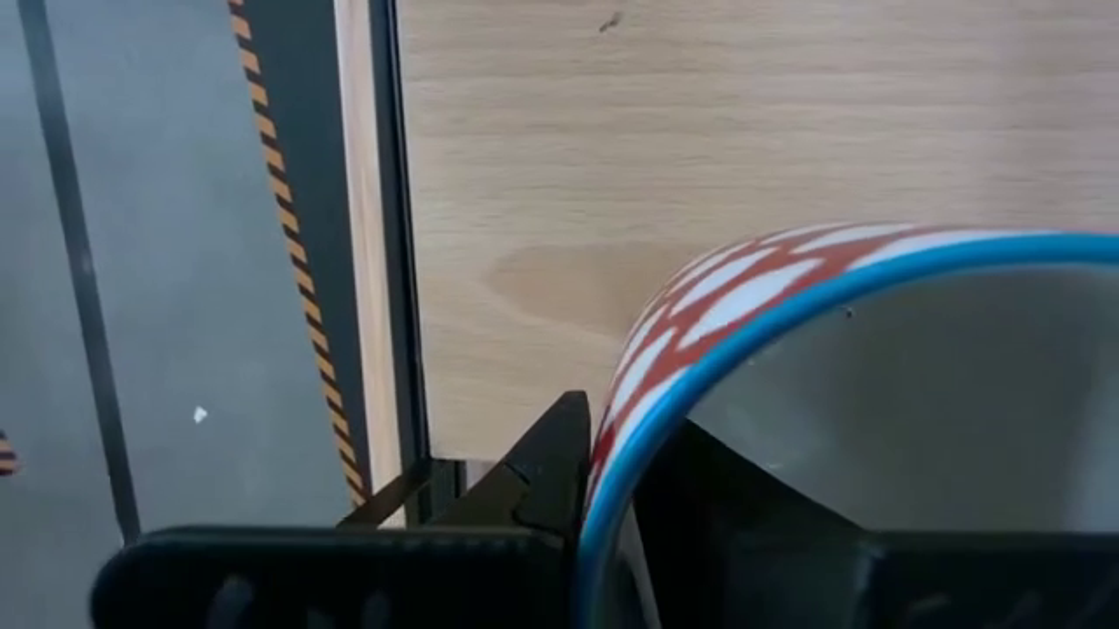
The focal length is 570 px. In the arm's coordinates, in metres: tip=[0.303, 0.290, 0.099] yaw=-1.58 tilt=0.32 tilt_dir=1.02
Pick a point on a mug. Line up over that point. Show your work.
Mug: pixel (887, 352)
Spot straight below the gripper: (653, 349)
Gap right in the picture ≈ 0.062 m
Gap up in the picture ≈ 0.003 m
Picture right, in the arm's axes = (cos(yaw), sin(yaw)) = (cos(-1.58), sin(-1.58)) = (-0.009, -1.000)
Picture up, in the arm's axes = (-sin(yaw), cos(yaw)) = (1.000, -0.009)
Move = gap right · picture right + gap up · picture up = 0.062 · (-0.009, -1.000) + 0.003 · (1.000, -0.009) = (0.002, -0.062) m
Goal = tip + move = (0.303, 0.290) + (0.002, -0.062) = (0.305, 0.228) m
Distance to move = √(0.002² + (-0.062)²) = 0.062 m
Lined up to begin with (within 0.02 m)? 0.062 ≥ 0.02, so no
